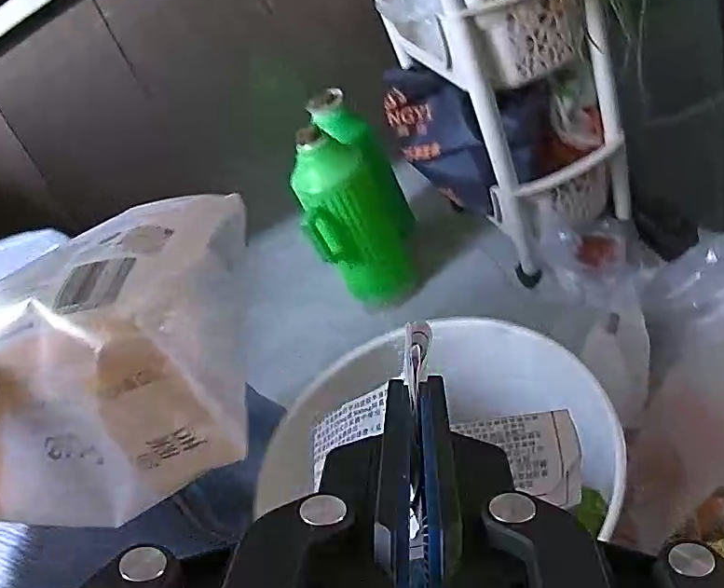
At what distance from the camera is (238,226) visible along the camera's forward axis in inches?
7.97

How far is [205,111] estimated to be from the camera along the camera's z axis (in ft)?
3.689

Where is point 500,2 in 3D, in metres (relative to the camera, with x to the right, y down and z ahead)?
(0.166, -0.358, 0.622)

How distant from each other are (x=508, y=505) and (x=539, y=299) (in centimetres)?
88.9

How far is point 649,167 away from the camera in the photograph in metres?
0.790

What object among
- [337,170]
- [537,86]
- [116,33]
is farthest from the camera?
[116,33]

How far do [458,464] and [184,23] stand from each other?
1.133m

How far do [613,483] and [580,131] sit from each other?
29.36 inches

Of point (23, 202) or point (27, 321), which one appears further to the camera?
point (23, 202)

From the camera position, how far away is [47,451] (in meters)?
0.178

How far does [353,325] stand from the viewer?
1059 millimetres

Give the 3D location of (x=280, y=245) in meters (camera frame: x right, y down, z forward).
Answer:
(-0.188, -0.111, 1.313)

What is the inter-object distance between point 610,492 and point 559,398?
81 millimetres

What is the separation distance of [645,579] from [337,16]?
3.858 ft

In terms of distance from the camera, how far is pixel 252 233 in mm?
1342

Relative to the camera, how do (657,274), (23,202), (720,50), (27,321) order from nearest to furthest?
(27,321), (720,50), (657,274), (23,202)

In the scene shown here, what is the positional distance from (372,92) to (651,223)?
65.2 centimetres

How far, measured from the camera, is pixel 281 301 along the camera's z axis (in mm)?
1181

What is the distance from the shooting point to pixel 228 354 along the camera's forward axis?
0.552ft

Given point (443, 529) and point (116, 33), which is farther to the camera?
point (116, 33)

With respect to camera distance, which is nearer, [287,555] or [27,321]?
[287,555]

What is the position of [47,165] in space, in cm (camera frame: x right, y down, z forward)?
(-69.1, -26.8, 109.2)

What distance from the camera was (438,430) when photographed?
103mm
